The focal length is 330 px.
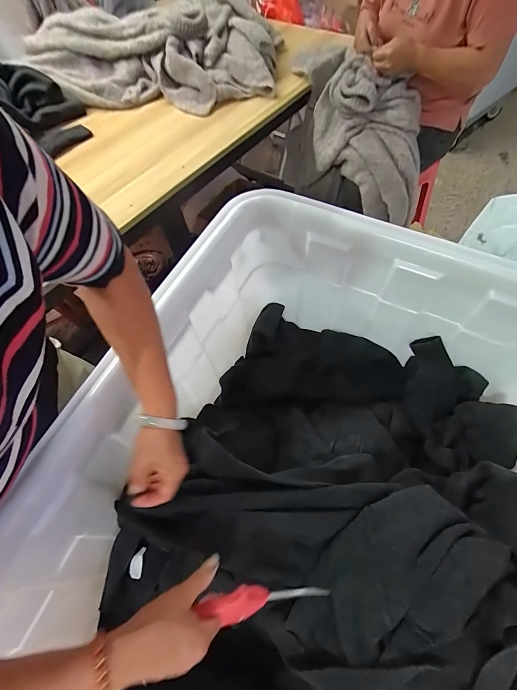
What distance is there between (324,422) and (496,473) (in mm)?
326

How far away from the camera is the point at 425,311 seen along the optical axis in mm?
659

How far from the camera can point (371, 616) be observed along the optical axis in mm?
423

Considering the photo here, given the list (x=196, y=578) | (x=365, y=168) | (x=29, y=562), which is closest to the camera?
(x=196, y=578)

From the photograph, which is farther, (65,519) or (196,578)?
(65,519)

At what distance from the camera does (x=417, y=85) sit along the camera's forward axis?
0.963 metres

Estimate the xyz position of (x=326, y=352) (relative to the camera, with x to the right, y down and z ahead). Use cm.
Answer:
(17.2, 2.6, 79.1)

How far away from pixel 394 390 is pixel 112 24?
130.6 centimetres

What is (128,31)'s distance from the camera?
3.482 feet

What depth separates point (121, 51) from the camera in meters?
1.082

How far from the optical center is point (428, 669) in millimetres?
373

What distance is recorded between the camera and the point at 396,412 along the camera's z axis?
726mm

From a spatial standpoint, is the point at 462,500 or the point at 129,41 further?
the point at 129,41

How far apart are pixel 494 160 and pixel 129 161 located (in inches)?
77.87

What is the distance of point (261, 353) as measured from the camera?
81.4cm

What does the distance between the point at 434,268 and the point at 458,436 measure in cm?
38.5

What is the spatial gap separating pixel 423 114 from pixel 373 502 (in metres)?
1.079

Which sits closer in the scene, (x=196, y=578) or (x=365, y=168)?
(x=196, y=578)

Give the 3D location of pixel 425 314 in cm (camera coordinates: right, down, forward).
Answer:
(35.4, -5.7, 66.3)

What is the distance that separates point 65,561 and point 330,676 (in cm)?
42.8

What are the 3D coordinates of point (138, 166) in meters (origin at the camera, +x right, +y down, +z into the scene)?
(-0.330, -0.491, 1.005)

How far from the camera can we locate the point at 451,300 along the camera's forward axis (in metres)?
0.614

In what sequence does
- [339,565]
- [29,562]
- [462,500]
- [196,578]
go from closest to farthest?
[196,578], [29,562], [339,565], [462,500]
